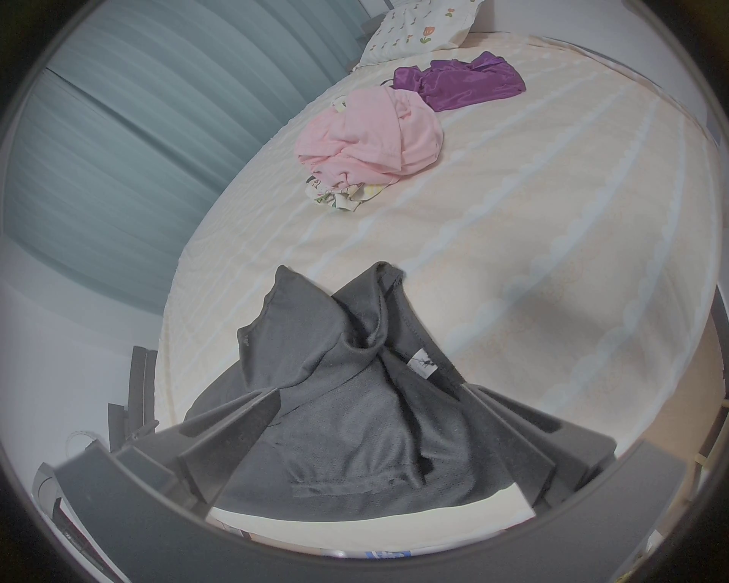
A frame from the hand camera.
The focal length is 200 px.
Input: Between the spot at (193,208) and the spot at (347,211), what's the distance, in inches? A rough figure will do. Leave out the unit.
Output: 65
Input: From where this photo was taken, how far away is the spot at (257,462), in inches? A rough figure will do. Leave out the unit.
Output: 7
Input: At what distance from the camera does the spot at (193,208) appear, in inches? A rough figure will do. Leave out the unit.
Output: 45
